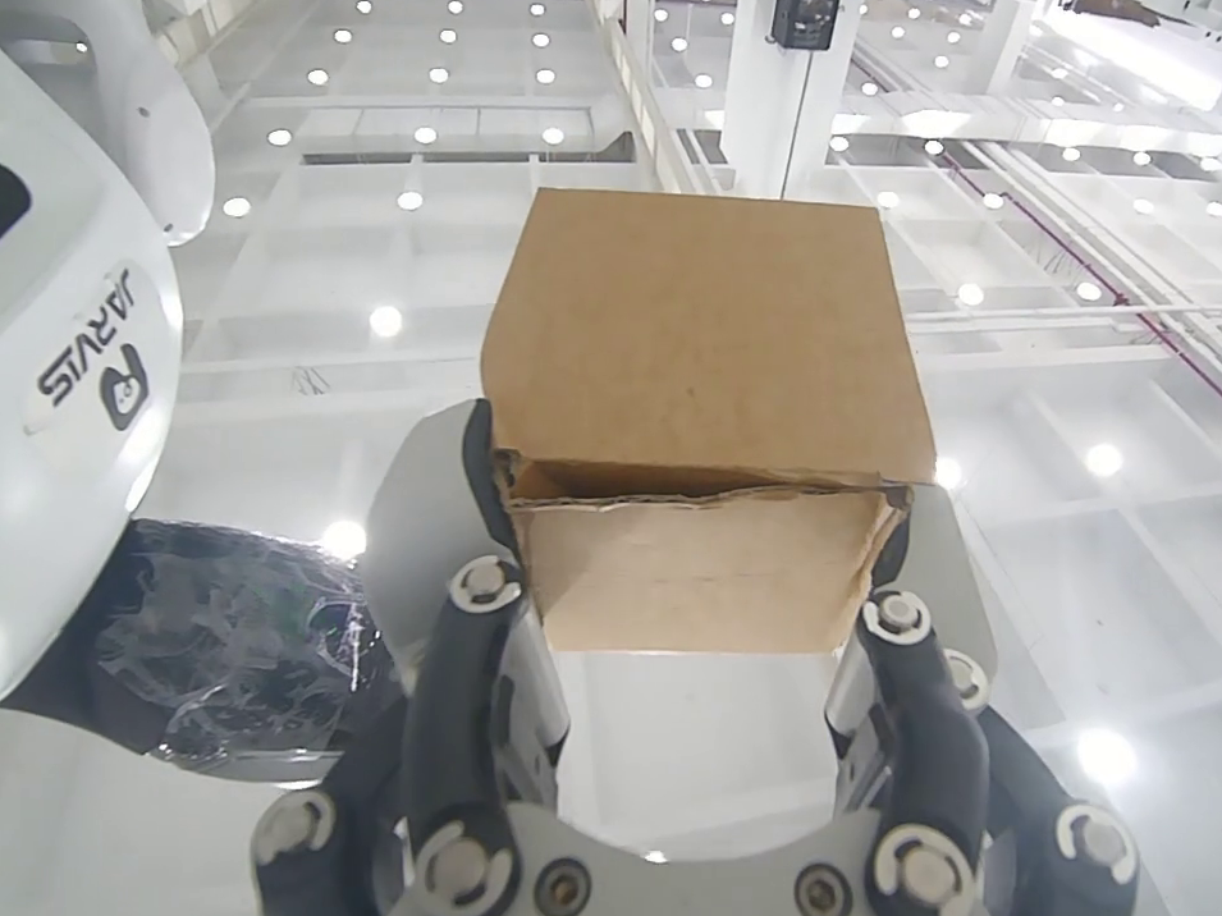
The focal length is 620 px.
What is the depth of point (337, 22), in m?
8.225
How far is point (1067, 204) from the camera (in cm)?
752.8
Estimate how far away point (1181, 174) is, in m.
7.227
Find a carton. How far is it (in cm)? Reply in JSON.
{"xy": [714, 440], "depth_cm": 9.8}
